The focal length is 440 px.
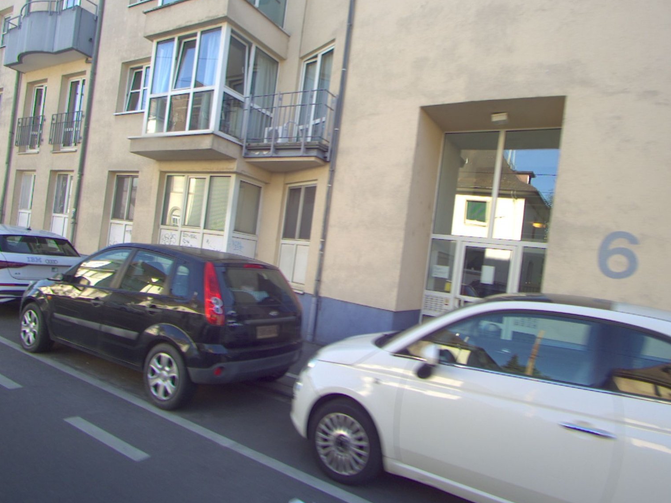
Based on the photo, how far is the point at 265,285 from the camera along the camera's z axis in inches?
187

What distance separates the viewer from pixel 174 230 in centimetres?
1006

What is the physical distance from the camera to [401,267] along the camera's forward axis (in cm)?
714

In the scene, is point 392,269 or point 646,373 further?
point 392,269

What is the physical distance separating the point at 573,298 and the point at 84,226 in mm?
11597

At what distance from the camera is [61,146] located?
42.6ft

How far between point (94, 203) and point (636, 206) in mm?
11875

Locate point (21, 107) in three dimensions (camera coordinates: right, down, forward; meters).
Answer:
(-10.05, -4.42, 14.25)

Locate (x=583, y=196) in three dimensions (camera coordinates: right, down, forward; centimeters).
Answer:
(332, -71, 586)

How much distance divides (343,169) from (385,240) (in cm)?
169

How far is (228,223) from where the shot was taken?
9.22 m

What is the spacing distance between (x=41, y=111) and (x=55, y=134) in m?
1.76

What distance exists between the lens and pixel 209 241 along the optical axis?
9.48 m

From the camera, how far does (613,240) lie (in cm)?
566

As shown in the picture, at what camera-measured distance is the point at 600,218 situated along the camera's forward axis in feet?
18.9

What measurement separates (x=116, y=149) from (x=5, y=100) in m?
7.02

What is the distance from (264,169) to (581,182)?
6096 millimetres

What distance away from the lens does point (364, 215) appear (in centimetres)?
764

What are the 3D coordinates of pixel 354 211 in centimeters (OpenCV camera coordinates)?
(33, -68, 784)

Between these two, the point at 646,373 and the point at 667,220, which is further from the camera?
the point at 667,220

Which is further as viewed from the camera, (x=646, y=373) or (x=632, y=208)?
(x=632, y=208)

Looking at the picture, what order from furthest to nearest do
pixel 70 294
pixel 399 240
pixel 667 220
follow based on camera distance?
1. pixel 399 240
2. pixel 667 220
3. pixel 70 294

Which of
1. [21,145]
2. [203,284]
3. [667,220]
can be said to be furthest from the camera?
[21,145]
